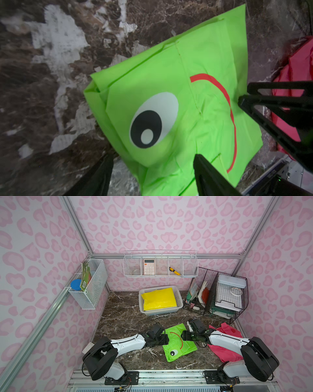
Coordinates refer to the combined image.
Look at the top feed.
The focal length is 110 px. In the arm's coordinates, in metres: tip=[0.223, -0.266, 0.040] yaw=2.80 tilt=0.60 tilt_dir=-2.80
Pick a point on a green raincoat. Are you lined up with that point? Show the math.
Green raincoat: pixel (169, 84)
Going straight down, the gripper lands at: (148, 152)
Error right in the image ≈ 0.024 m
Error up in the image ≈ 0.061 m
Image right, in the arm's axes = (cos(yaw), sin(yaw)) = (cos(2.80), sin(2.80)) = (-0.942, 0.335)
Image up, in the arm's axes = (-sin(yaw), cos(yaw)) = (-0.335, -0.942)
Move = error right × image right + error up × image up = 0.024 × (-0.942, 0.335) + 0.061 × (-0.335, -0.942) = (-0.043, -0.049) m
Target = tip + move = (0.223, -0.266) + (-0.043, -0.049) = (0.180, -0.315) m
Distance to move = √((-0.043)² + (-0.049)²) = 0.065 m
Lined up (within 0.02 m)? 0.065 ≥ 0.02, so no
